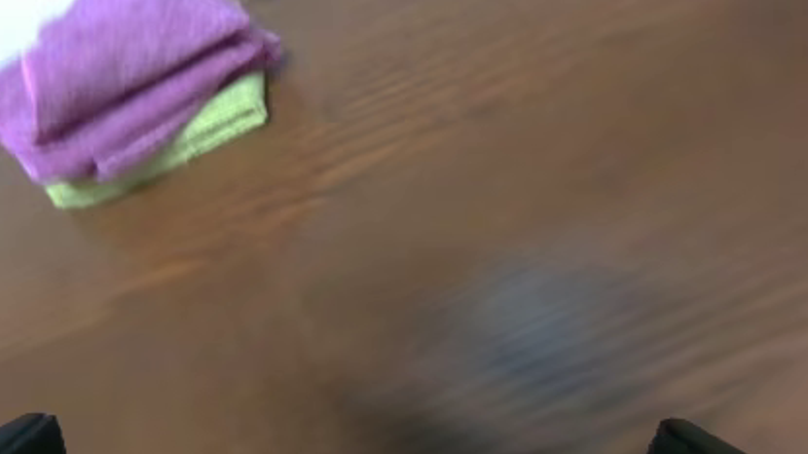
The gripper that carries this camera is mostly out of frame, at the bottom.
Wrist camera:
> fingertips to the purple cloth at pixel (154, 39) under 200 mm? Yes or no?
No.
